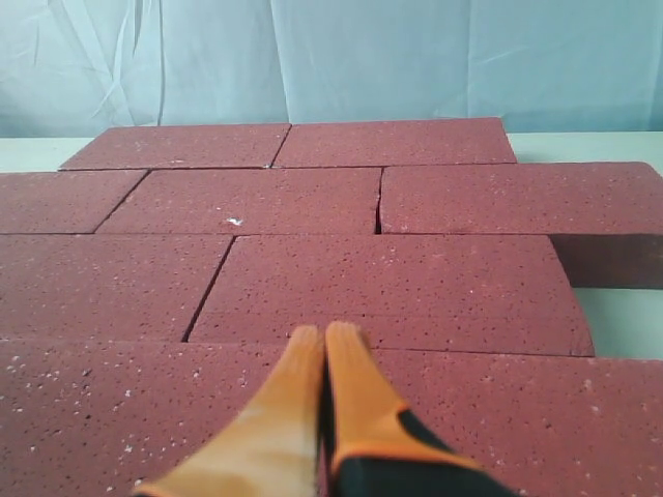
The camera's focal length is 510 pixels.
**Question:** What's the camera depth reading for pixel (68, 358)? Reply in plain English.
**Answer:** Pixel (68, 358) is at a depth of 30.6cm.

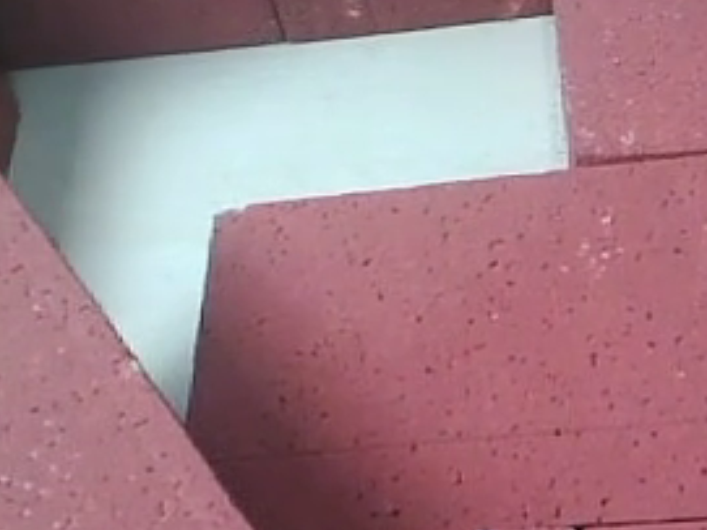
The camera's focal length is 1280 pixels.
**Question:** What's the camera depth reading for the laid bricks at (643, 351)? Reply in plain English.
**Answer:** The laid bricks at (643, 351) is at a depth of 34.8cm.

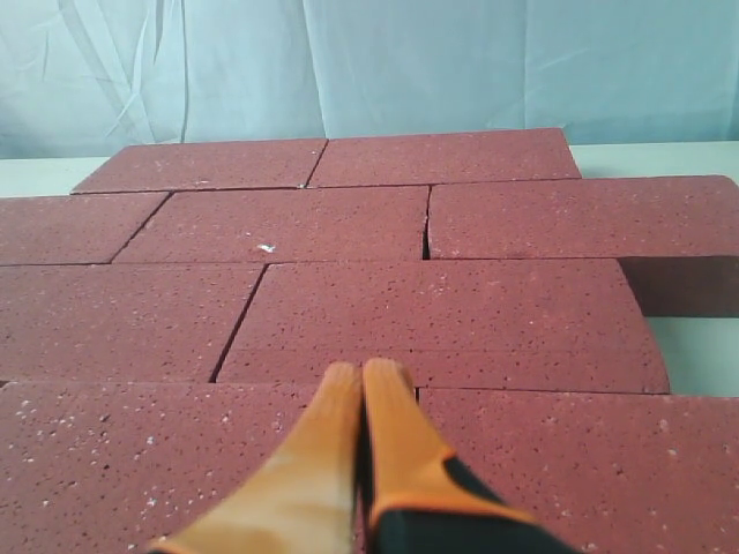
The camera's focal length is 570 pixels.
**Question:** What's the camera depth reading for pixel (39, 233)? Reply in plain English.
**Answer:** Pixel (39, 233) is at a depth of 48.2cm.

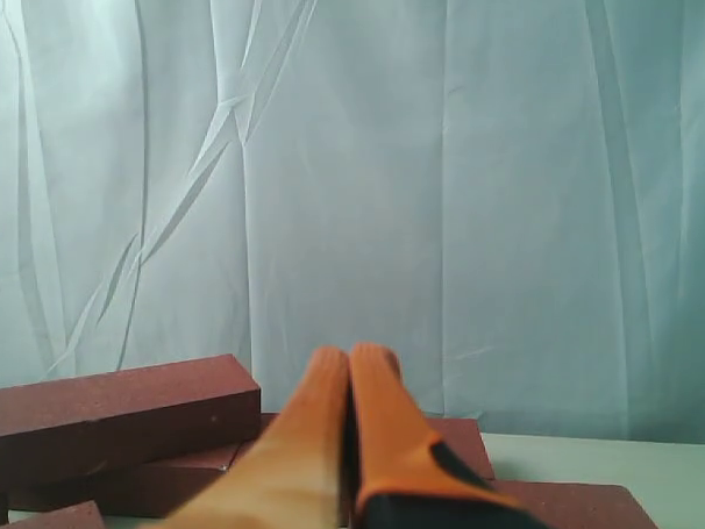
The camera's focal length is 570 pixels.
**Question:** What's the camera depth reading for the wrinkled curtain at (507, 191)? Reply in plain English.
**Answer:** The wrinkled curtain at (507, 191) is at a depth of 67.7cm.

